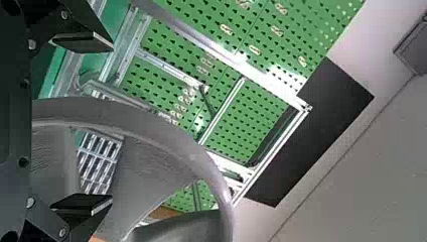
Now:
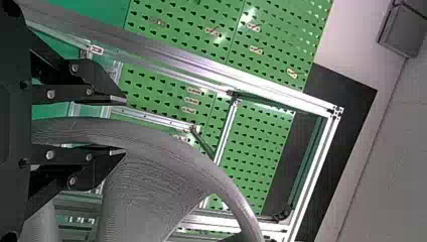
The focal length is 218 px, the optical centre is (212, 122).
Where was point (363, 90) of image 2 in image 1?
[361, 92]
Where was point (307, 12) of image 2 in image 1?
[336, 7]
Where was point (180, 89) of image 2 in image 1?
[199, 49]
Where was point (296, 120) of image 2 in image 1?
hidden
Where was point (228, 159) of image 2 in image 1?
[224, 121]
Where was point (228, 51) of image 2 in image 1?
[251, 26]
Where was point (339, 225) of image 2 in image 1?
[301, 200]
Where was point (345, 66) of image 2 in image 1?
[355, 67]
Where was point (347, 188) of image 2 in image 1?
[318, 173]
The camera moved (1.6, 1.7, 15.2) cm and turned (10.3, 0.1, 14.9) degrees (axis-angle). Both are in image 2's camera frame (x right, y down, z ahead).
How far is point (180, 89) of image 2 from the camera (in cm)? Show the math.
In image 1: (199, 49)
Lens distortion: small
Corrected for the turn = (199, 49) rotated by (-10.3, -0.1, -14.9) degrees = (186, 96)
Disparity in y = 96 - 89 = 7 px, too small to triangulate
Depth ≈ 107.3 cm
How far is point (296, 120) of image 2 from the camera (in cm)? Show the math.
In image 1: hidden, so can't triangulate
Depth ≈ 133.5 cm
